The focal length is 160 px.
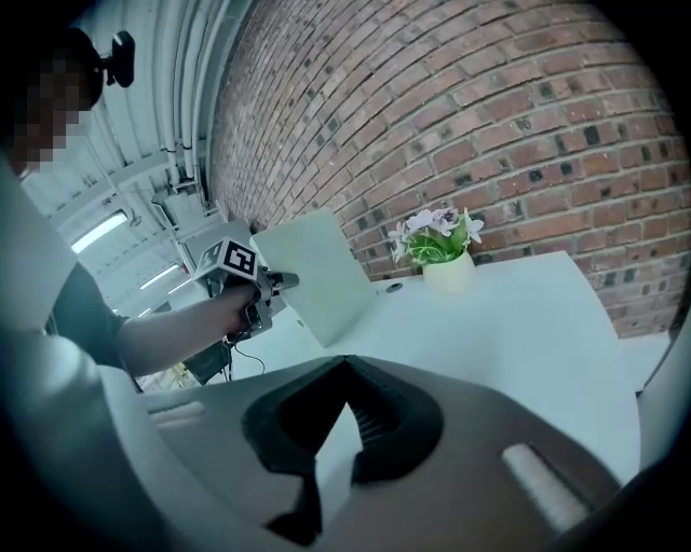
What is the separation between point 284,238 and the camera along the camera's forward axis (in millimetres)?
369

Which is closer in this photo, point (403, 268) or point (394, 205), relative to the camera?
point (394, 205)

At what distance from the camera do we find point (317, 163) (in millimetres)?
563

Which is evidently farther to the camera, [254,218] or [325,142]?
[254,218]

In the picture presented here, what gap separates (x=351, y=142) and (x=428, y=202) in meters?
0.309

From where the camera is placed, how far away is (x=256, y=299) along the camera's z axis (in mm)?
248

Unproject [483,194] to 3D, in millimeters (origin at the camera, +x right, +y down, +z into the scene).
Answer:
(338, -196, 302)

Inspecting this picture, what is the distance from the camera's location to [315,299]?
1.313ft

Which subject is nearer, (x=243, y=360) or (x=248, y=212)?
(x=243, y=360)

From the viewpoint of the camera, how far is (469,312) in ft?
0.865

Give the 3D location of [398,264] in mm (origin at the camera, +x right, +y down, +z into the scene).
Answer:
(198, -38, 573)

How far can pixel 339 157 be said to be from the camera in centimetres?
49.6

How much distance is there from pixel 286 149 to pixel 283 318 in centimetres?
83.7

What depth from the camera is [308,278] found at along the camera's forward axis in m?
0.394

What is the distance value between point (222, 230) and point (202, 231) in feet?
2.573

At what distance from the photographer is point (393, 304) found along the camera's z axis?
1.417ft

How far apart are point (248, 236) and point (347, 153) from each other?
1080 millimetres

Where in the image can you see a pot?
(447,272)
